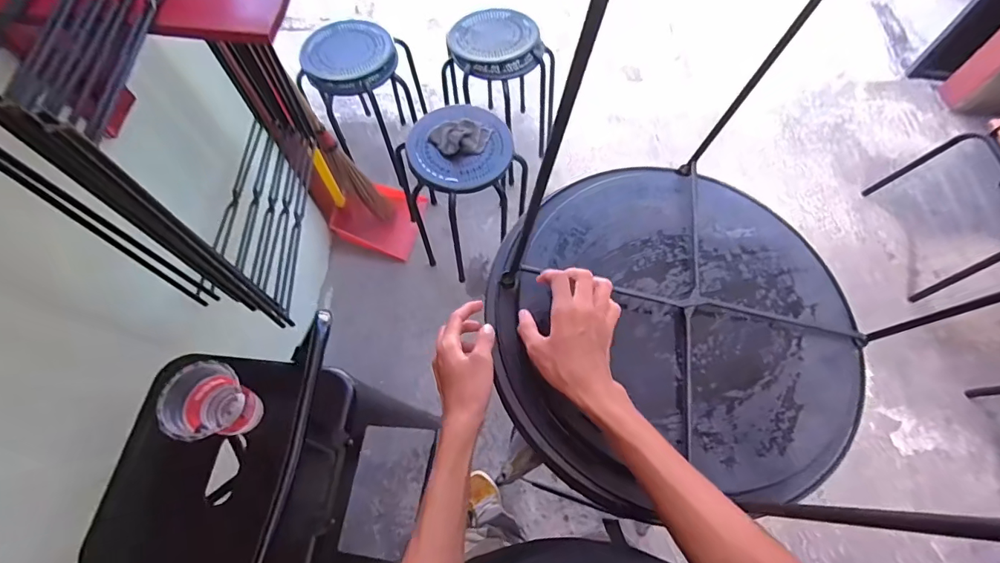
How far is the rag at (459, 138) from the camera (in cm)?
121.1
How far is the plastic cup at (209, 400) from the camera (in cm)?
58.5
